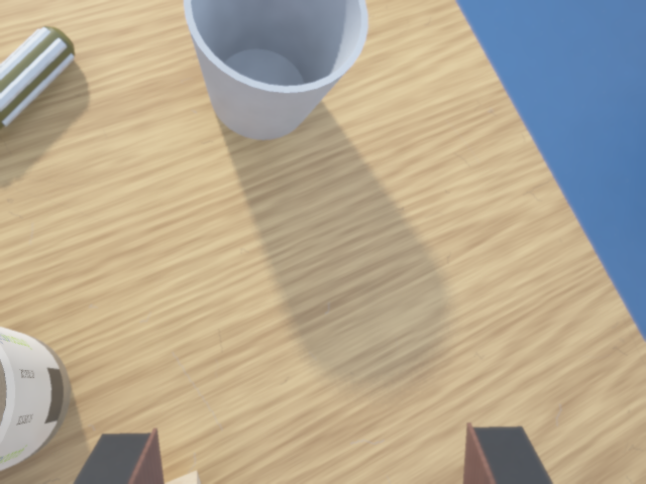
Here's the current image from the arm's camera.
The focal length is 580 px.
What is the distance between the camera and the cup at pixel (273, 57)?
=> 32.3 cm
is the point at (616, 97) further away than 300 cm from cam
=> no
From the camera, how far is the point at (125, 363)?
=> 27.2 cm
Depth estimate for the point at (349, 434), please.
=> 28.6 cm
Tell me whether the point at (20, 421) is closer to the camera than the point at (9, 269).
=> yes
How far away does the point at (333, 17) sit from the point where this was shot?
=> 27.9 cm
The point at (337, 294) — depth?
=> 30.2 cm
how far apart the point at (20, 421) and the cup at pixel (273, 57)
=> 22.1 cm
